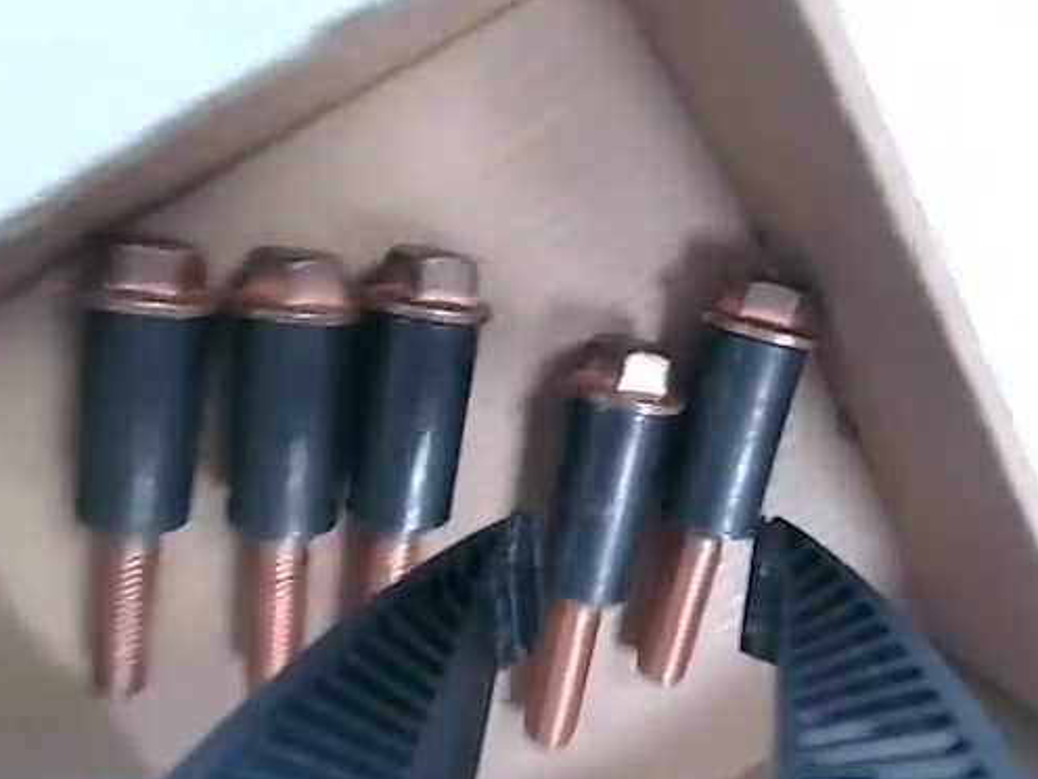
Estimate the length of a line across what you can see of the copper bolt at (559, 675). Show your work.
Actual span ≈ 1.0 cm
Opposite edges: (532, 669), (587, 681)
Span in the image = √((587 − 532)² + (681 − 669)²) = 56 px
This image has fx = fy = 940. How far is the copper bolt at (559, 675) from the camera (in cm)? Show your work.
Depth = focal length × actual span / span in the image = 940 × 1.0 / 56 = 16.8 cm
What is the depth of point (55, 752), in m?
0.151
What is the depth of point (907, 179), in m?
0.119
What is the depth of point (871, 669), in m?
0.094
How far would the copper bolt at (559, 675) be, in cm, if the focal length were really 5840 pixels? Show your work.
Depth = focal length × actual span / span in the image = 5840 × 1.0 / 56 = 104.3 cm
